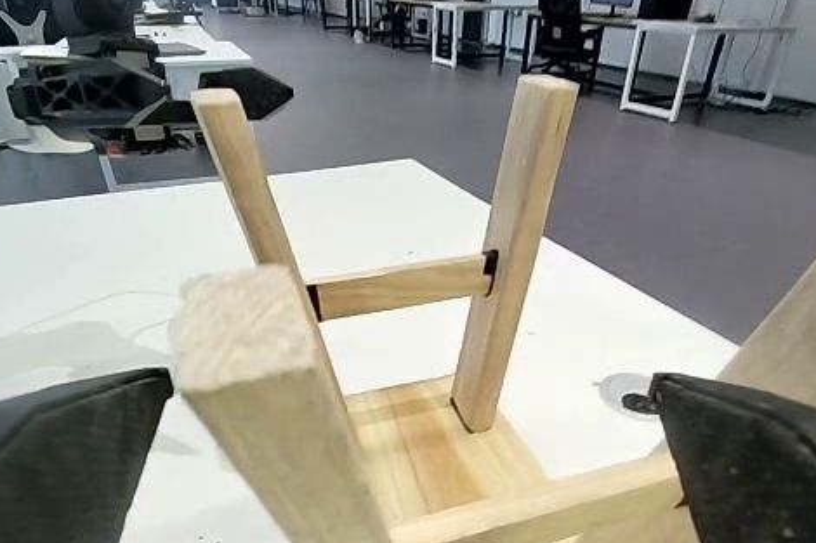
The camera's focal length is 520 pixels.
sensor-to-wooden leg located at (530, 157) distance = 22.4 cm
estimated width of the wooden leg located at (530, 157) = 2.4 cm
longest side of the wooden leg located at (530, 157) = 18.7 cm
